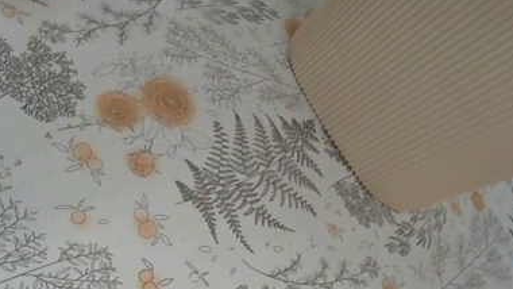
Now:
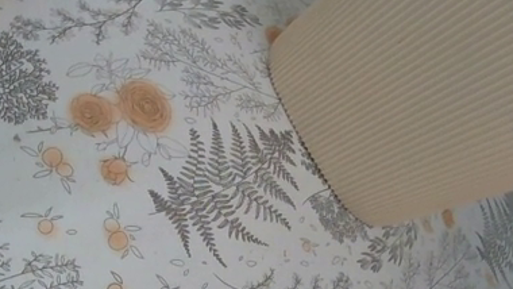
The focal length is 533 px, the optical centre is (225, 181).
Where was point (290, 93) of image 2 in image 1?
[311, 83]
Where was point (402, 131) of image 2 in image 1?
[423, 113]
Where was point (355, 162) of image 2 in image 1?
[378, 147]
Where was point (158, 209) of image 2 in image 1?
[185, 199]
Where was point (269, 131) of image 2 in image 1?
[291, 121]
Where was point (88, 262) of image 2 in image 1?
[120, 250]
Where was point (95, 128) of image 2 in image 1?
[121, 124]
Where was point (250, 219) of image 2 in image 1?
[275, 206]
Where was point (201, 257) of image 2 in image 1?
[228, 243]
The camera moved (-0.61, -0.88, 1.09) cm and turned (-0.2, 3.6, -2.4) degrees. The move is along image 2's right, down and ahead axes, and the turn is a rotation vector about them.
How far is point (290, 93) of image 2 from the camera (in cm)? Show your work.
Match in image 1: (311, 83)
Lens distortion: small
Corrected for the turn = (311, 83) rotated by (0.2, -3.6, 2.4) degrees = (281, 85)
Disparity in x = 281 - 290 = -9 px, too small to triangulate
Depth ~ 44.1 cm
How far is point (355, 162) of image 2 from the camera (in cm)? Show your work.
Match in image 1: (378, 147)
Lens distortion: small
Corrected for the turn = (378, 147) rotated by (0.2, -3.6, 2.4) degrees = (344, 151)
Disparity in x = 344 - 355 = -11 px
Pixels from centre = 344 - 225 = 119 px
Depth = (focal length * move right - pixels from centre * move ahead) / disparity = (533 * (-0.61) - 119 * 1.09) / (-11) = (-325.13 - 129.71) / (-11) = -454.84 / (-11) = 41.3 cm
